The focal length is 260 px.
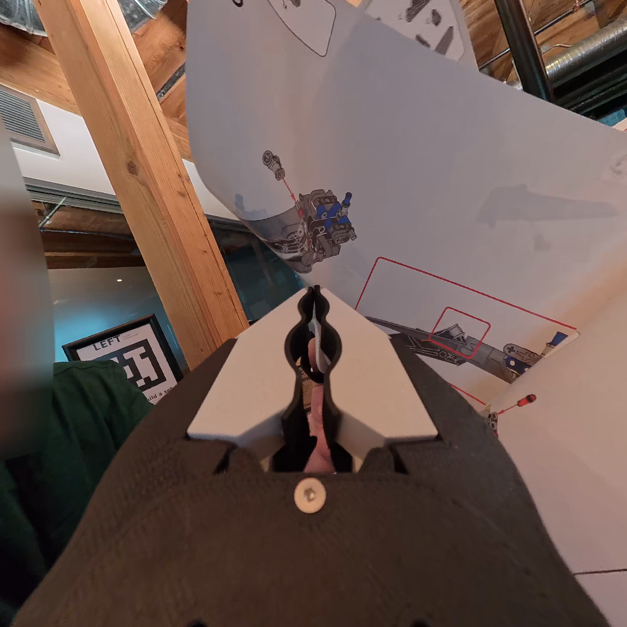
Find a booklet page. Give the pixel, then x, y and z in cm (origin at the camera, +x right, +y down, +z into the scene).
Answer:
[407,152], at (4.6, -7.9, 12.9)

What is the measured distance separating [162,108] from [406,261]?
3592mm

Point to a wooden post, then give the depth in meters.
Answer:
(136,169), 0.792 meters

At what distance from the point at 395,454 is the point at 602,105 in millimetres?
7251

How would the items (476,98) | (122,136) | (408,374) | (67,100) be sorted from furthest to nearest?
(67,100)
(122,136)
(476,98)
(408,374)

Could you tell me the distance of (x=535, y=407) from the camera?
11.8 centimetres

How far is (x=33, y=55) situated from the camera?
178.6cm

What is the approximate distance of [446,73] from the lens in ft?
0.370

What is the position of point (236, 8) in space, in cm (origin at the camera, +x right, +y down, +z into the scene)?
(-3.1, -12.1, 10.5)

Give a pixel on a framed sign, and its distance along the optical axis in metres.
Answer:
(129, 356), 0.823 metres

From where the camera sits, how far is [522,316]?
0.140 meters

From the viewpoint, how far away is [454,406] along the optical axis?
0.234 feet

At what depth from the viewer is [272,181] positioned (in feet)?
0.465

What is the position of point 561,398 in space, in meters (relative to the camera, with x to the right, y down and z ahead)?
(0.107, 0.037, 0.114)

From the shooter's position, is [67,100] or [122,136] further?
[67,100]

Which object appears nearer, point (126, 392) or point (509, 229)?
point (509, 229)

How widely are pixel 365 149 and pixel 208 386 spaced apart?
0.129 meters

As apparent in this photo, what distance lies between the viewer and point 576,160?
4.88 inches

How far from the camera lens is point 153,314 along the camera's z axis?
33.91 inches

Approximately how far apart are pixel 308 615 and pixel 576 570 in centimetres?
10.6
